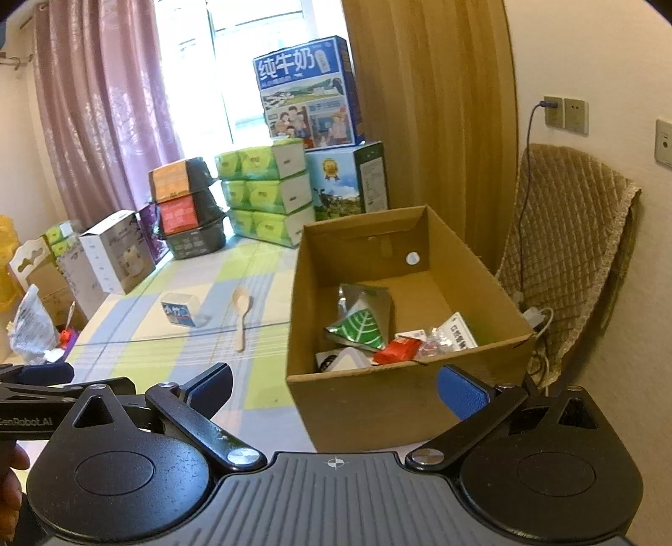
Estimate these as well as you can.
**Question:** Given 200 centimetres, is the surface at (506, 235) nearer the camera than that? Write 1 for yes and 0 for no.
**Answer:** 1

**Question:** I need to know which of the surface at (418, 110) and the open brown cardboard box at pixel (378, 403) is farther from the camera.
**Answer:** the surface at (418, 110)

**Question:** Say whether the surface at (221, 79) is located less than 75 centimetres from the camera that shot this. Write 1 for yes and 0 for no.
**Answer:** 0

